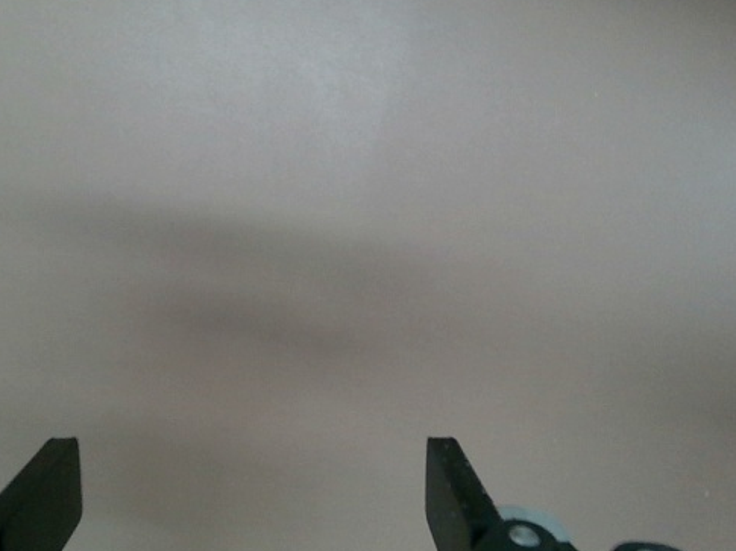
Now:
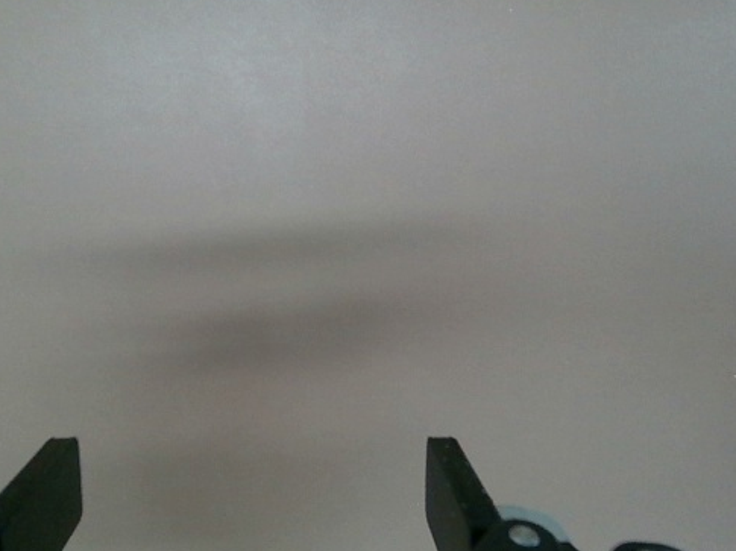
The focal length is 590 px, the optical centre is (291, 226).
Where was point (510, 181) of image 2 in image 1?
[548, 259]
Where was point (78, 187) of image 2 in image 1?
[129, 147]
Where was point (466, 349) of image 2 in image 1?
[459, 409]
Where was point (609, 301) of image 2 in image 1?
[605, 398]
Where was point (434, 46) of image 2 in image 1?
[515, 110]
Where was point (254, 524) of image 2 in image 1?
[205, 525]
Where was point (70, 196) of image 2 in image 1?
[119, 154]
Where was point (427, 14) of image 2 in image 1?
[517, 78]
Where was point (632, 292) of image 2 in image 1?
[628, 395]
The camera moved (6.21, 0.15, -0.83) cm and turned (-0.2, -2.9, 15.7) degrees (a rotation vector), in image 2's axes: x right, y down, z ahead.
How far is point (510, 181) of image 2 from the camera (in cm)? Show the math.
Match in image 1: (548, 259)
Lens distortion: small
With the camera's turn undone = (548, 259) rotated by (0.2, 2.9, -15.7) degrees = (583, 181)
Disparity in x = 583 - 510 = 73 px
Pixels from centre = 583 - 291 = 292 px
Depth = (focal length * move right - pixels from centre * move ahead) / disparity = (590 * 6.21 - 292 * (-0.83)) / 73 = (3663.9 - (-242.36)) / 73 = 3906.26 / 73 = 53.5 cm
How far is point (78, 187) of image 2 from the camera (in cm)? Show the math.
Match in image 1: (129, 147)
Lens distortion: small
With the camera's turn undone = (129, 147) rotated by (0.2, 2.9, -15.7) degrees = (145, 188)
Disparity in x = 145 - 78 = 67 px
Pixels from centre = 145 - 291 = -146 px
Depth = (focal length * move right - pixels from centre * move ahead) / disparity = (590 * 6.21 - (-146) * (-0.83)) / 67 = (3663.9 - 121.18) / 67 = 3542.72 / 67 = 52.9 cm
